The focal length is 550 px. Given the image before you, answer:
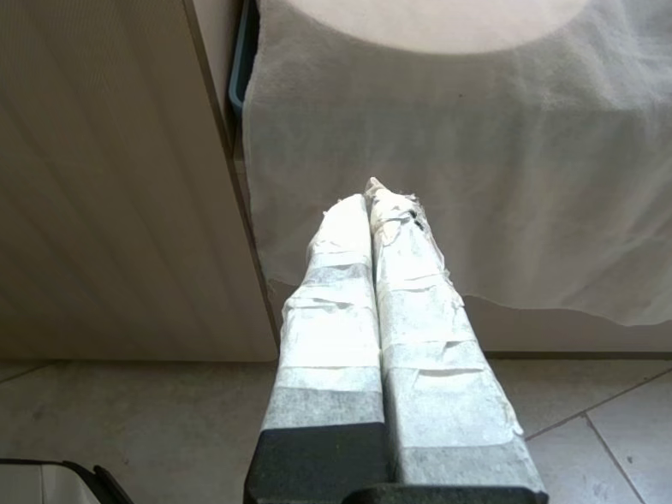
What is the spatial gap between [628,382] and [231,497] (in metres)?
0.526

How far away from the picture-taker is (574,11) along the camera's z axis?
360 mm

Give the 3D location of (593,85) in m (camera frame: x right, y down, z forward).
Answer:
(0.163, -0.106, 0.349)

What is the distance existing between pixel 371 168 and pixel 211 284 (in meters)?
0.212

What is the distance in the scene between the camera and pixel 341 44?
328mm

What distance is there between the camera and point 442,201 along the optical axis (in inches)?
16.54

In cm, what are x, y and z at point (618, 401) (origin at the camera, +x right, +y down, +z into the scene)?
(36.2, 19.2, 71.9)

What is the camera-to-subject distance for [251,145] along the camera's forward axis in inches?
14.75

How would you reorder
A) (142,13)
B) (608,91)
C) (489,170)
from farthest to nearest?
(489,170) > (608,91) > (142,13)

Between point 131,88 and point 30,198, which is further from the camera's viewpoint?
point 30,198

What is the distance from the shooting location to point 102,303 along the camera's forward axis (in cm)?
55.9

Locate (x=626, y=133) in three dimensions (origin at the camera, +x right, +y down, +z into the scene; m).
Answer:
(0.191, -0.078, 0.365)

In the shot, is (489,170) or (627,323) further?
(627,323)

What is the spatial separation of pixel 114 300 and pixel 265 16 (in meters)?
0.336

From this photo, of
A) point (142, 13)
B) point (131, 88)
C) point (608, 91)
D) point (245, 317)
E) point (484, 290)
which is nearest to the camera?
point (142, 13)

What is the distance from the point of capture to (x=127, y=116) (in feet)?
1.099

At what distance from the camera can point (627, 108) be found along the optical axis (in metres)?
0.352

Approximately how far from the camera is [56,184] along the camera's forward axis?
0.391 meters

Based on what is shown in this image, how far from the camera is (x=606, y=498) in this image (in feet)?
2.172

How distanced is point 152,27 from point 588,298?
0.459 m

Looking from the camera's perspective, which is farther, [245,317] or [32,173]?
[245,317]

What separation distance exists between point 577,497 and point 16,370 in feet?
2.425

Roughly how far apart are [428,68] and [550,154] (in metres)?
0.110
